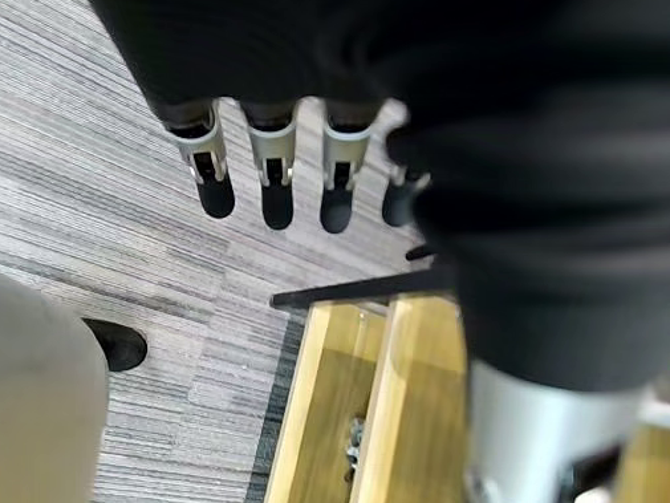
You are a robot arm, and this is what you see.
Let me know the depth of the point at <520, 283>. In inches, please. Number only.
2.0
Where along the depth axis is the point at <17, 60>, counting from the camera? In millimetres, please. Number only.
573
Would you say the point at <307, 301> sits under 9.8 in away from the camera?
No.
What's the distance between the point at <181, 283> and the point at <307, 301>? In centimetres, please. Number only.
19.7
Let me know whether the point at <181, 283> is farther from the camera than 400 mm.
Yes.
